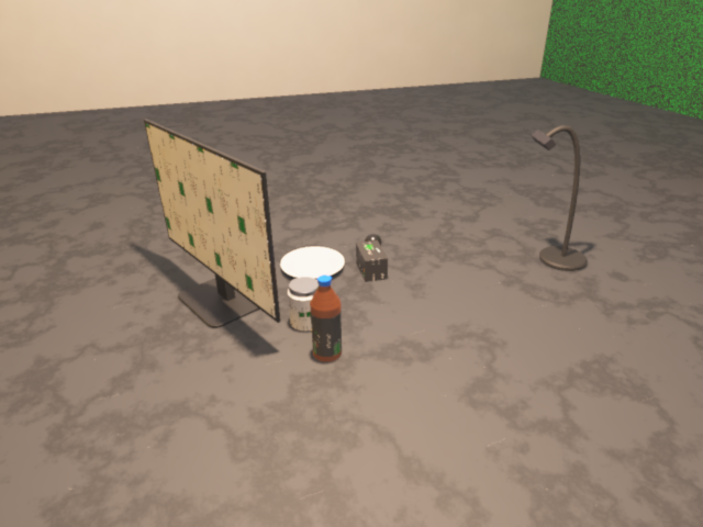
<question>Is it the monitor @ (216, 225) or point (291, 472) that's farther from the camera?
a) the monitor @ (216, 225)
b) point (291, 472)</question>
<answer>a</answer>
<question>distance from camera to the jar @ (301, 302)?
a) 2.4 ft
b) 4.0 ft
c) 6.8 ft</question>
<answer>b</answer>
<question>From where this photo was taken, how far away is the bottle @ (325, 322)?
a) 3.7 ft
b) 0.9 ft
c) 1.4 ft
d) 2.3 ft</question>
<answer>a</answer>
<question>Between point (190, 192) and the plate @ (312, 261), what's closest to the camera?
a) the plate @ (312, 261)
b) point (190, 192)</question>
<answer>b</answer>
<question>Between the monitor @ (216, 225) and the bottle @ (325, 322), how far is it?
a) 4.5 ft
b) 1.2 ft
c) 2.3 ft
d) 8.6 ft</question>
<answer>b</answer>
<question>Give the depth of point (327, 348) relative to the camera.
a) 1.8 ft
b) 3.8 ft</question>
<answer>b</answer>
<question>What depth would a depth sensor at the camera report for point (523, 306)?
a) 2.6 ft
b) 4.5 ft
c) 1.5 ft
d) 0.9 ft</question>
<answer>b</answer>
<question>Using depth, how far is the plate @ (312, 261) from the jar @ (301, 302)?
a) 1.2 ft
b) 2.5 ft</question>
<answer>a</answer>
